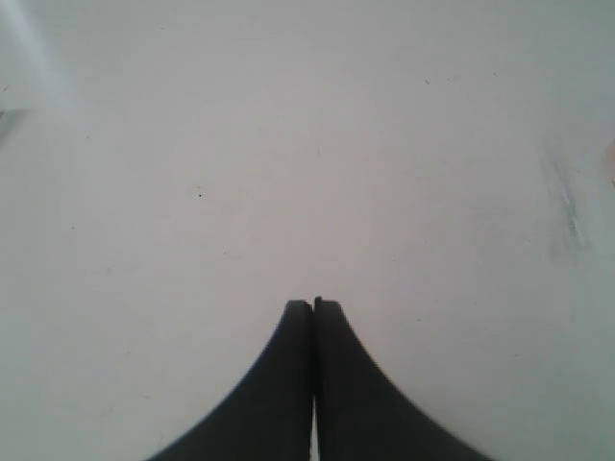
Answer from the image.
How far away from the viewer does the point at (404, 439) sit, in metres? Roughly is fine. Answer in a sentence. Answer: The point at (404, 439) sits 0.06 metres from the camera.
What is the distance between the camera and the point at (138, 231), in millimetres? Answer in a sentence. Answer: The point at (138, 231) has a depth from the camera of 325 millimetres.
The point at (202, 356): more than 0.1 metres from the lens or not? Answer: Yes.
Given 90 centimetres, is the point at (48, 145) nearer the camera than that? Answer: Yes.
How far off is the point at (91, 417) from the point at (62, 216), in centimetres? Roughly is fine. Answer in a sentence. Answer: A string stretched from the point at (62, 216) to the point at (91, 417) would measure 16 centimetres.
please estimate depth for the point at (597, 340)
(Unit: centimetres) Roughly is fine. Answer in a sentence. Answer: Relative to the camera, the point at (597, 340) sits at a depth of 25 centimetres.
